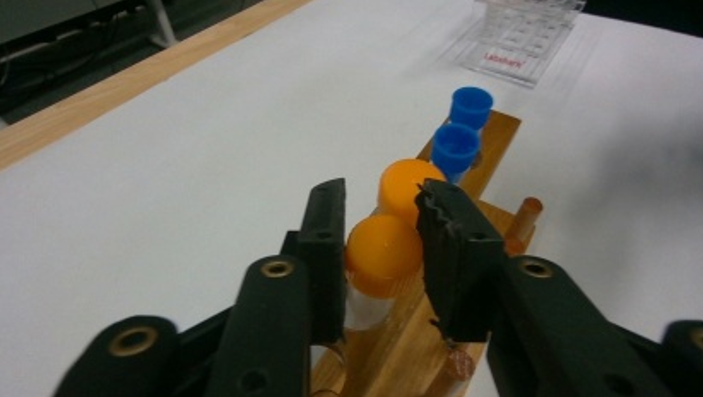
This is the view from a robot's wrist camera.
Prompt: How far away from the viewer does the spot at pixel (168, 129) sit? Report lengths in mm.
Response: approx. 335 mm

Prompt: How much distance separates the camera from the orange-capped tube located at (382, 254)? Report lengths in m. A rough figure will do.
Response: approx. 0.09 m

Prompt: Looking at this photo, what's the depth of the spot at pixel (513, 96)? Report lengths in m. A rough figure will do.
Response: approx. 0.36 m

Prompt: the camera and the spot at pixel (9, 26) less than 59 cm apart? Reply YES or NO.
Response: NO

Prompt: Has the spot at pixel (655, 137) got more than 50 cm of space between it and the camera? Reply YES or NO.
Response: NO

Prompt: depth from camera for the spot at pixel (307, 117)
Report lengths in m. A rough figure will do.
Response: approx. 0.34 m

